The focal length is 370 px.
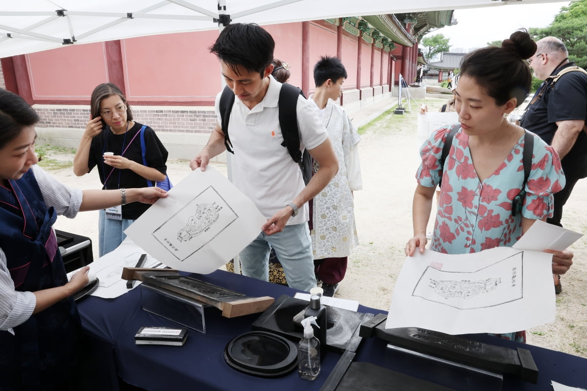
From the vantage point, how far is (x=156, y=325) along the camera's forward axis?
121cm

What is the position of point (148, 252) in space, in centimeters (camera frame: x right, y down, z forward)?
(-50, 20, 130)

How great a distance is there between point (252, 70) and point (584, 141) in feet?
8.16

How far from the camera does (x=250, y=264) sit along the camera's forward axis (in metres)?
1.79

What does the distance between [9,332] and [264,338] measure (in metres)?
0.70

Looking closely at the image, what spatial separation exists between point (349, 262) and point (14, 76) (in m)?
9.52

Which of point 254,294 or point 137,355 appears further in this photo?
point 254,294

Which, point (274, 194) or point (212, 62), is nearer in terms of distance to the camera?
point (274, 194)

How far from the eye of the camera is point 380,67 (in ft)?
67.6

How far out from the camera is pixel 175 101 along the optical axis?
23.9 ft

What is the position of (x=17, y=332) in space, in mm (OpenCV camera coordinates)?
(-762, 377, 1033)

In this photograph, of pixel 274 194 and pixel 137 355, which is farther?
pixel 274 194

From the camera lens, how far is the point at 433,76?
47.0 metres

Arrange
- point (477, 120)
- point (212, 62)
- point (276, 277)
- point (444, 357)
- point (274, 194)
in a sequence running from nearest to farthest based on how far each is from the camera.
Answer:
point (444, 357), point (477, 120), point (274, 194), point (276, 277), point (212, 62)

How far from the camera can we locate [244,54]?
1333mm

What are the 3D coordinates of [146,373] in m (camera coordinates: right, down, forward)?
(-0.44, 0.53, 1.11)

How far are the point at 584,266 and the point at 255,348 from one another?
3328mm

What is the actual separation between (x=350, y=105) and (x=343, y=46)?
1.97 metres

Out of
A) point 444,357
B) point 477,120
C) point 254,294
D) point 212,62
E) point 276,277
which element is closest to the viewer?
point 444,357

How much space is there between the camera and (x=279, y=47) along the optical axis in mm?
7496

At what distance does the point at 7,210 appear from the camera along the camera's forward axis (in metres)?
0.98

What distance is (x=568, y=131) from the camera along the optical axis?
2406 mm

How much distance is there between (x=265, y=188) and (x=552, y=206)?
40.8 inches
